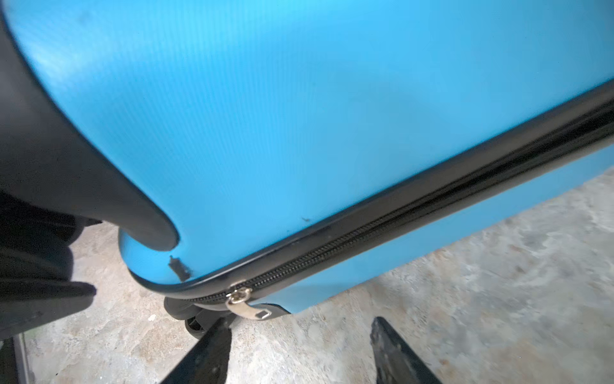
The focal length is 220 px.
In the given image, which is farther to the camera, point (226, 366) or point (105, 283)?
point (105, 283)

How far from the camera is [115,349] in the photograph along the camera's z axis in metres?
0.242

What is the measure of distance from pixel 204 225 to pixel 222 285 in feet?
0.128

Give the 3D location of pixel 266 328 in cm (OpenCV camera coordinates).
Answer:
(-2.8, 10.8, 20.5)

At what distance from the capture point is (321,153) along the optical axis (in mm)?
64

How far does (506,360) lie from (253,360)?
0.192 m

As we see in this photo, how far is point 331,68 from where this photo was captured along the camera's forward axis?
0.052 meters

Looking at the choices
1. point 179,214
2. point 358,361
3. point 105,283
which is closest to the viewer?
point 179,214

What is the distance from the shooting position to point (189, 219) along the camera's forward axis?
0.072m

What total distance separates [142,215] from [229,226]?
1.04 inches

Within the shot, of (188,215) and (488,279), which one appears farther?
(488,279)

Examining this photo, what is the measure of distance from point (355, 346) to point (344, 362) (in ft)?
0.047

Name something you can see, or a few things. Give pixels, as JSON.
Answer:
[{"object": "closed zipper band", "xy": [398, 229]}]

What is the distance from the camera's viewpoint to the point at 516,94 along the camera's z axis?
6.6 cm

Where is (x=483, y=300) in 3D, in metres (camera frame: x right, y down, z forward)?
(0.148, 0.069, 0.169)

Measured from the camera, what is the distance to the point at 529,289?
16.5 cm

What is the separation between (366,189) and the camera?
7.8cm

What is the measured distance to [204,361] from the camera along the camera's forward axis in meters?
0.068
